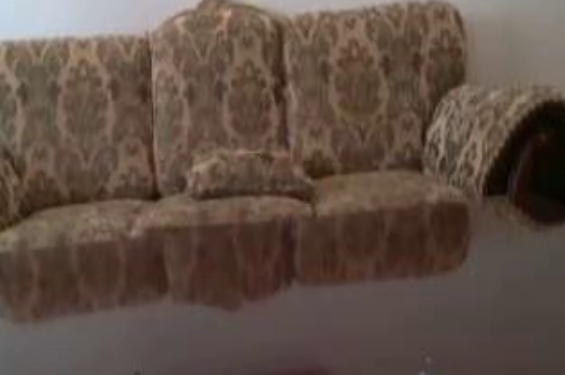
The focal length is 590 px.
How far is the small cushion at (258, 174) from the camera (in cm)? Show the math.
Actual size ≈ 38.7 cm
Edges: (190, 173), (306, 175)
Size in pixels = √((306 − 190)² + (175 − 173)²) = 116 px
Depth = focal length × actual size / size in pixels = 590 × 38.7 / 116 = 196.8 cm
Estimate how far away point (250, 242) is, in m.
1.285
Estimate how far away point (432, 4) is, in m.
2.429
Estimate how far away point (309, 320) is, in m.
0.871
